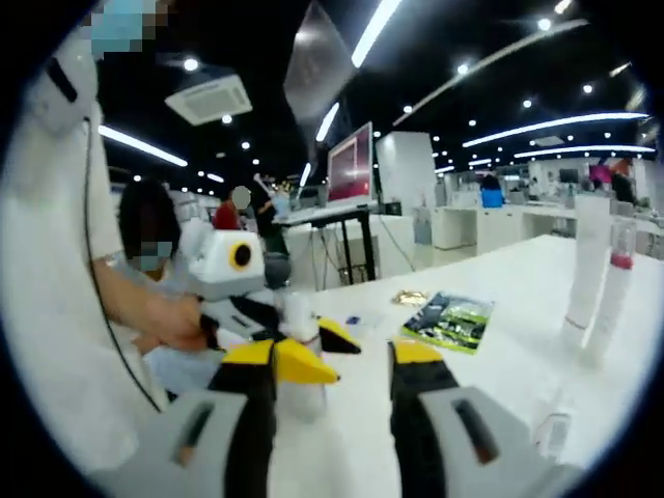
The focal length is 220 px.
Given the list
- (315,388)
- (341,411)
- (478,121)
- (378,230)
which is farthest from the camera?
(478,121)

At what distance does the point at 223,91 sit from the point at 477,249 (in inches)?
151.36

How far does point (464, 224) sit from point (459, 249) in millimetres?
448

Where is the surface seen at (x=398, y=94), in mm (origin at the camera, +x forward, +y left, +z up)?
(2883, -1103, 2576)

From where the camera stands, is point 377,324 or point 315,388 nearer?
point 315,388

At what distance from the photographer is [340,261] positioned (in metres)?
1.874

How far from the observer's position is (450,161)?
15.692 feet

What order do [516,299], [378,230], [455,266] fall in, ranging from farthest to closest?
[378,230]
[455,266]
[516,299]

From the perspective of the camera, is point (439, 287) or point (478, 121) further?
point (478, 121)

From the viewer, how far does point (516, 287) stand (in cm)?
32.5

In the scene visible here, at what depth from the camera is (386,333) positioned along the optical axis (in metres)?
0.295

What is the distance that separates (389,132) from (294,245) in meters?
4.134

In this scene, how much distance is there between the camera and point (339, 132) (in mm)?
4406

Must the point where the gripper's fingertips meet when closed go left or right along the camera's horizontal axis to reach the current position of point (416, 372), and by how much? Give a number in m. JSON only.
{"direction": "right", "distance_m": 0.023}

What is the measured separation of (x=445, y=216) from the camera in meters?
3.228

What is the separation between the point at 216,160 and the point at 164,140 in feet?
5.784

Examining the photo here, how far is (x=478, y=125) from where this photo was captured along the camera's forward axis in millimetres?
3549

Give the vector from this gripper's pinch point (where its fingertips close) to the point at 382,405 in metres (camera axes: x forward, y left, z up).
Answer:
(0.040, -0.036, -0.098)

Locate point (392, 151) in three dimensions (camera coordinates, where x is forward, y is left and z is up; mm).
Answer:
(4221, -1269, 2050)

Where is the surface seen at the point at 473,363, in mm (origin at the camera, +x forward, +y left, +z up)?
(187, -163, -135)

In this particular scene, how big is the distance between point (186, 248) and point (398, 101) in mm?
4122

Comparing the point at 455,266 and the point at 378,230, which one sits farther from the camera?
the point at 378,230

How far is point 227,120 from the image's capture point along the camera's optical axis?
2875 mm

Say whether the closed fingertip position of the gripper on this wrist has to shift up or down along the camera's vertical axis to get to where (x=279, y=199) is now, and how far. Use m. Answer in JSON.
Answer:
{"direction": "up", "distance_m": 0.231}

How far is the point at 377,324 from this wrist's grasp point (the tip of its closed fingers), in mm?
216

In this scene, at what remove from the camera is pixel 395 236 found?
2.032 metres

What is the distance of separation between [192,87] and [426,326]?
2.771m
